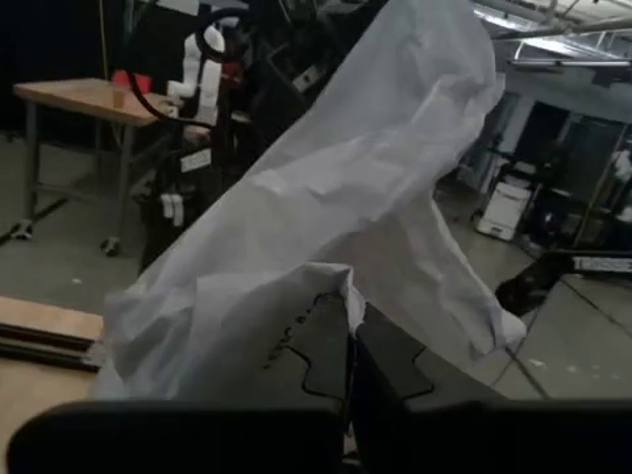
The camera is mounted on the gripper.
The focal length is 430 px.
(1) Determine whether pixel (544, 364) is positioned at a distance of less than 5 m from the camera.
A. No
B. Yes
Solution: B
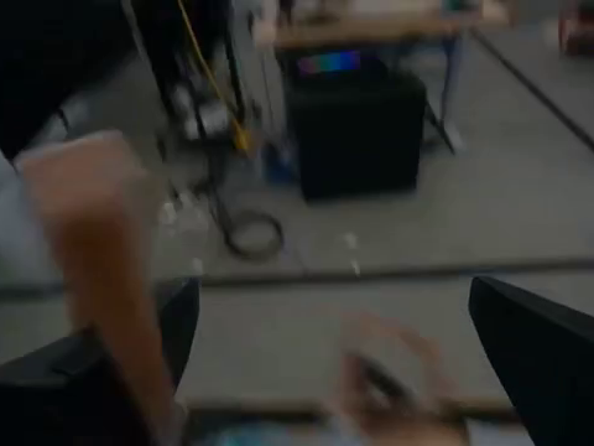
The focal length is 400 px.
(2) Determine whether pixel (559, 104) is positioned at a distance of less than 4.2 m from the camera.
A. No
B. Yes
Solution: B
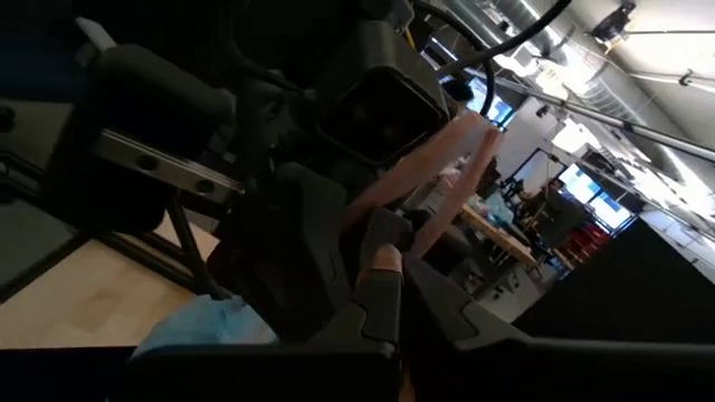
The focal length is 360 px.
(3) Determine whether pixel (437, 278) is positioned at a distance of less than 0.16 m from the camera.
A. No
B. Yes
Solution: B
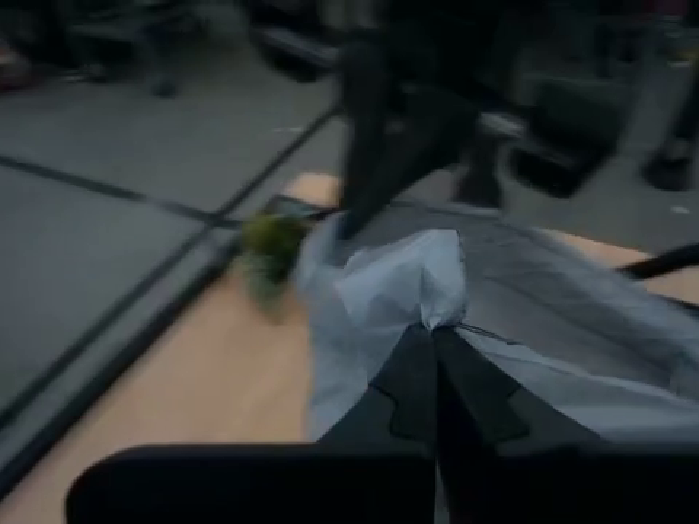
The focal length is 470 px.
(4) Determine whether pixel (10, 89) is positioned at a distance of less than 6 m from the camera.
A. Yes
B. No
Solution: A
